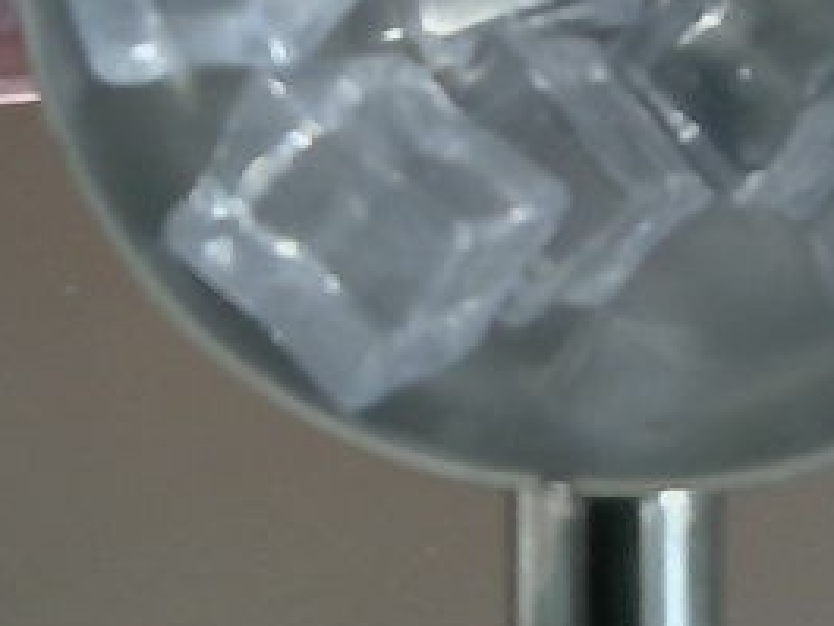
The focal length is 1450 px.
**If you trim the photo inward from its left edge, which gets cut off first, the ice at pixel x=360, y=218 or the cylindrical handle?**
the ice

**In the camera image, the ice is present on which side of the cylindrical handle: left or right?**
left

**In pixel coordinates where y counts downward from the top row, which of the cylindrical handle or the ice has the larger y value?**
the cylindrical handle

